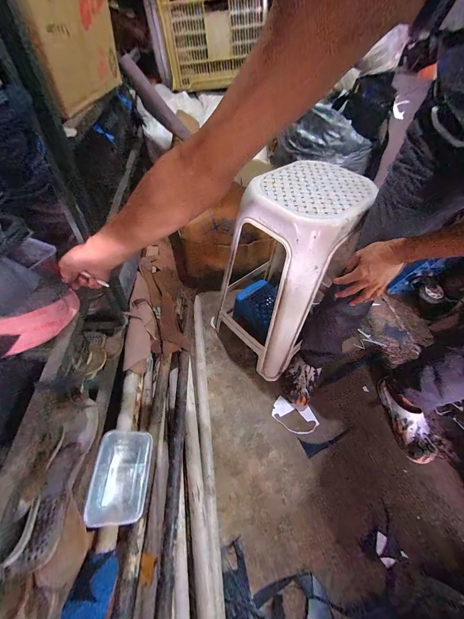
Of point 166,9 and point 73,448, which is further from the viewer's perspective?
point 166,9

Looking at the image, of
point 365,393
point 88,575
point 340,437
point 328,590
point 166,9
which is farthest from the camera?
point 166,9

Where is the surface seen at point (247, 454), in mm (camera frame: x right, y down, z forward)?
(50, 455, 737)

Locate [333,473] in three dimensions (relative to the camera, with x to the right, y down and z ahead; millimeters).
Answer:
(323, 521, 746)

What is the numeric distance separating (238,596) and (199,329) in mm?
763

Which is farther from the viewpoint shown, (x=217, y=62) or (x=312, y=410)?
(x=217, y=62)

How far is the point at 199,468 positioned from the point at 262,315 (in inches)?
20.63

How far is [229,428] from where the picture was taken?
786 mm

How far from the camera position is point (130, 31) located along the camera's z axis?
100.7 cm

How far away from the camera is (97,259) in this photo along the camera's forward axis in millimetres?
411

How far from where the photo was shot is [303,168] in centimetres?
64.5

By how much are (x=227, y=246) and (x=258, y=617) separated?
106.3 cm

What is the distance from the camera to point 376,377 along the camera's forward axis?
921 millimetres

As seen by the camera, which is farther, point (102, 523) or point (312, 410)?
point (312, 410)

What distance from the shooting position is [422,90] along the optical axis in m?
1.035

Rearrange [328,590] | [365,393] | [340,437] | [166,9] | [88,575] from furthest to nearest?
1. [166,9]
2. [365,393]
3. [340,437]
4. [328,590]
5. [88,575]

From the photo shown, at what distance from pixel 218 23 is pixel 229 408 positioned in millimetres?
1599

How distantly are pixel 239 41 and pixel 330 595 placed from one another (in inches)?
77.48

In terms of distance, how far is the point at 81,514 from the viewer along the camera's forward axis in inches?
17.64

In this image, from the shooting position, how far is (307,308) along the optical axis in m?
0.660

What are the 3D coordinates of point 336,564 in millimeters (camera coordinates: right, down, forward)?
(273, 666, 611)

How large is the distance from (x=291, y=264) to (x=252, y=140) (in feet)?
1.041

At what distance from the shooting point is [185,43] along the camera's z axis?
1.049m
